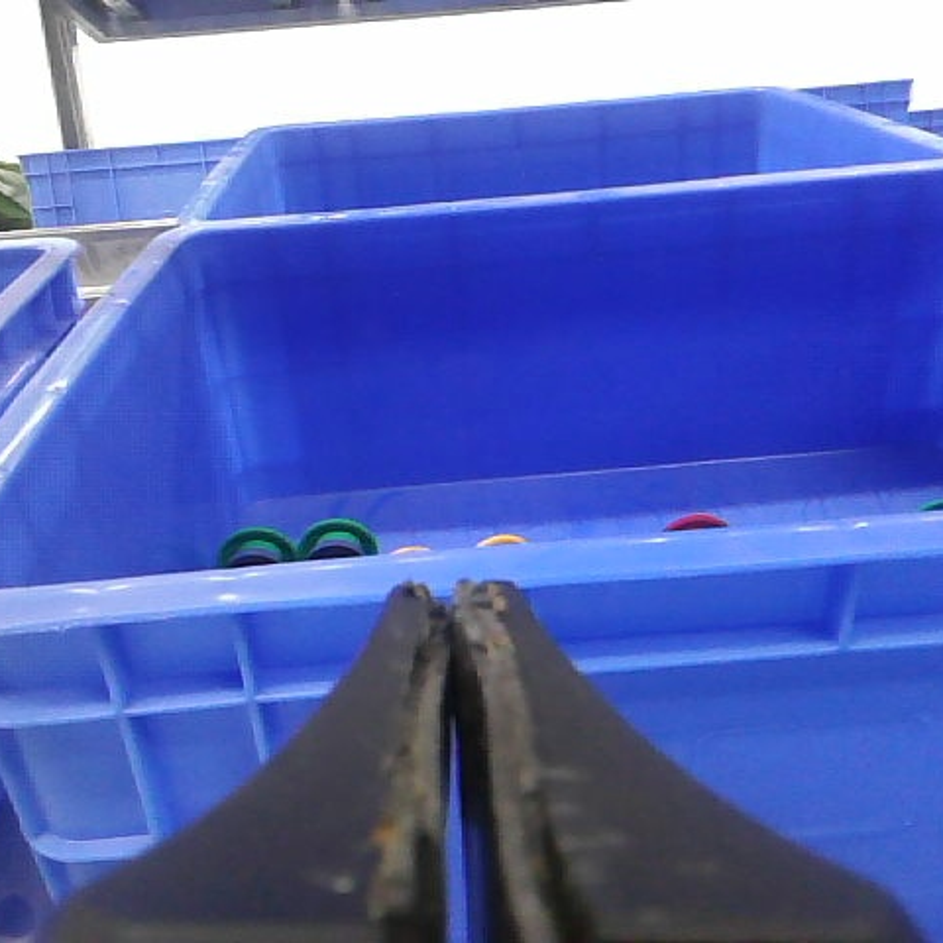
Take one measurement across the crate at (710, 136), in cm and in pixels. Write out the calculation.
Real size ≈ 42.4 cm
Opposite edges: (210, 177), (889, 122)
Size in pixels = sqrt((889 - 210)^2 + (177 - 122)^2) = 681 px
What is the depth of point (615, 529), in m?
0.497
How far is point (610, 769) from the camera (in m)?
0.074
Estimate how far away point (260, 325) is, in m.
0.495
